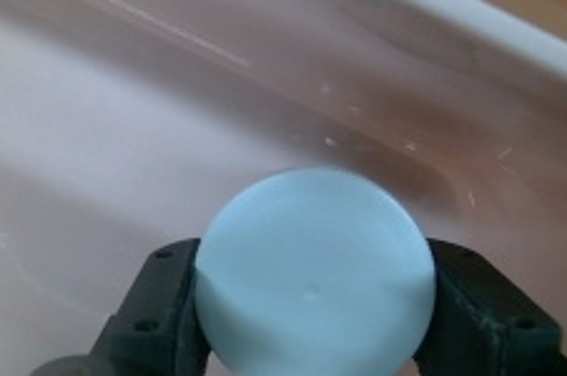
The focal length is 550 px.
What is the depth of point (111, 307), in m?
0.196
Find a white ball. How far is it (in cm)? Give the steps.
Position in the image: (314, 264)
Opposite edges: (230, 203), (397, 369)
Apparent size = √((397 − 230)² + (369 − 203)²) = 235 px
Real size ≈ 4.0 cm
Depth = focal length × real size / apparent size = 550 × 4.0 / 235 = 9.4 cm
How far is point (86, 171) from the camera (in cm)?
18.8
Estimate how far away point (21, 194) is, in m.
0.190
